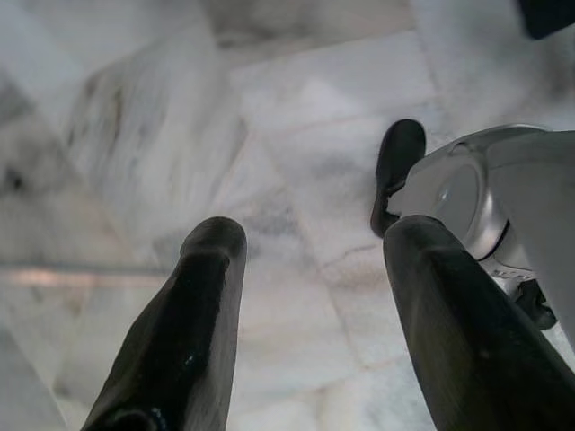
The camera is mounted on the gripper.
- At what distance from the camera does point (314,342) appear, in centimetres? Leave out the unit.
= 64.9
- What's the camera's distance to point (375,83), in centimetres? Leave out the unit.
= 58.5
- Estimate how far from the lens point (360,62) is. Give it in centimetres. Leave out the unit.
= 58.3
- quick check: point (92,328) or point (402,136) closer to cam?
= point (402,136)
- What's the straight distance from point (92,328) over to point (402,136), in centimetres? Leave out the unit.
= 66.2
- does the camera sit more than 39 centimeters from point (482,92)
Answer yes or no.
= yes
